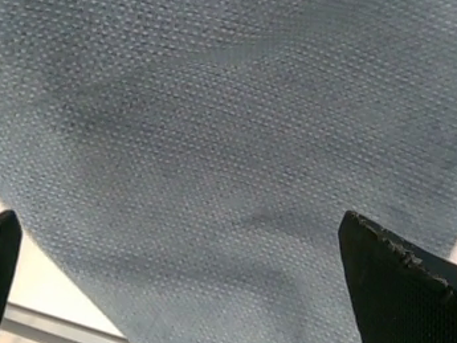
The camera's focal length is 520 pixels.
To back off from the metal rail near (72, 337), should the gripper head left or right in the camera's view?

Right.

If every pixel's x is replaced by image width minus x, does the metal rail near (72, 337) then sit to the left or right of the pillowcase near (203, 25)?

Right.

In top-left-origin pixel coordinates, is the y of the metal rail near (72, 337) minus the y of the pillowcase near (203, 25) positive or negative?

Positive.

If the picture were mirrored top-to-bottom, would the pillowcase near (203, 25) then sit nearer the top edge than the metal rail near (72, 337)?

No.

